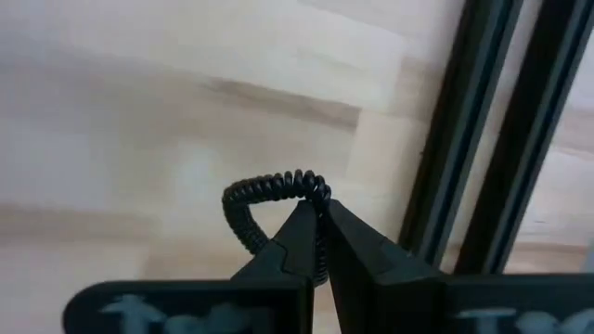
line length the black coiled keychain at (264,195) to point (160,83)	80mm.
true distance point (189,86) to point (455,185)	163mm.
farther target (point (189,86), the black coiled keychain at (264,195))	Point (189,86).
